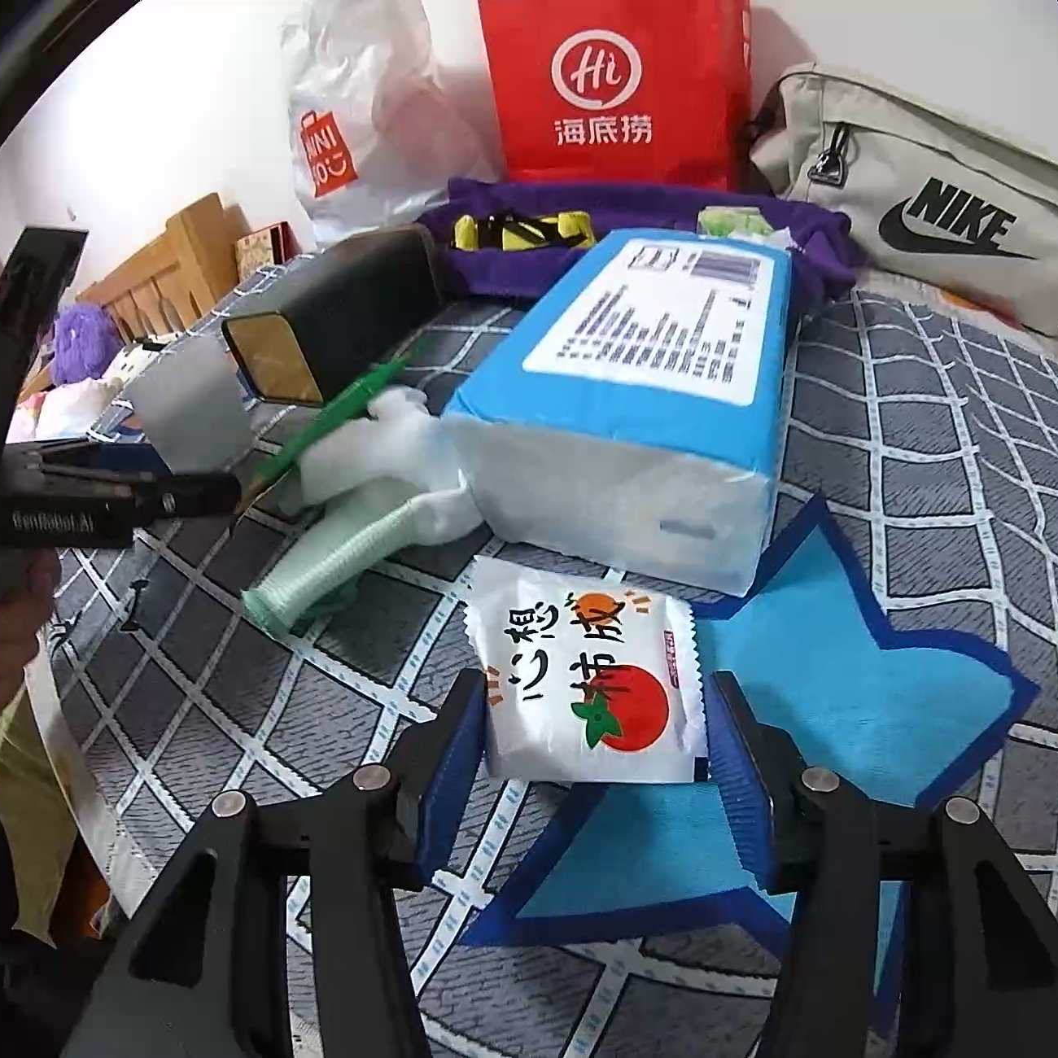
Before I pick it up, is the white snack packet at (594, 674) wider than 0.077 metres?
No
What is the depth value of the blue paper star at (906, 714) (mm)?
112 millimetres
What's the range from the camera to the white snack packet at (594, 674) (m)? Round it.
0.12 metres
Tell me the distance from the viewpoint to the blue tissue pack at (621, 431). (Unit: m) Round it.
0.11 metres
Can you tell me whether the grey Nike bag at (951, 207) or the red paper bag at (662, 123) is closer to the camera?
The grey Nike bag
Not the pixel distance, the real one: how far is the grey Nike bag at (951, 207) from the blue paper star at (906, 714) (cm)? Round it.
39 centimetres
